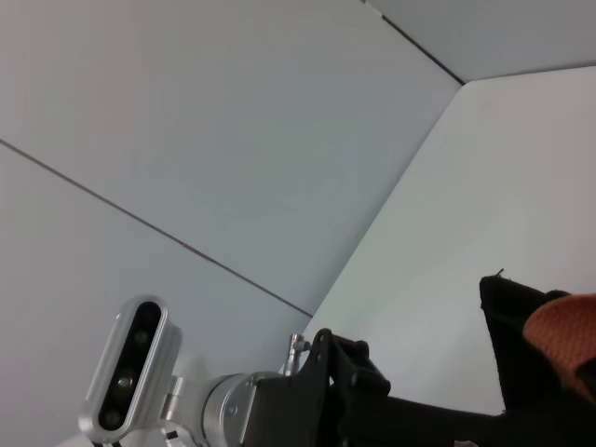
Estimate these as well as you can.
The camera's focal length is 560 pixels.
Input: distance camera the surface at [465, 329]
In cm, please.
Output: Close to 54.4 cm.
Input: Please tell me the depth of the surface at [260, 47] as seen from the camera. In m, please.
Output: Roughly 0.745 m.
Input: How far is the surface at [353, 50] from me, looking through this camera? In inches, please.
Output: The camera is 30.7 in from the surface at [353, 50].
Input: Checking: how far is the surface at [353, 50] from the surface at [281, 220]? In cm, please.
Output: 25.5 cm or so.
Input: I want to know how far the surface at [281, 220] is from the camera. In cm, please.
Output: Somewhere near 80.1 cm.
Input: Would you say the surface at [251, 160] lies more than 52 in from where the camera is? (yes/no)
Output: no
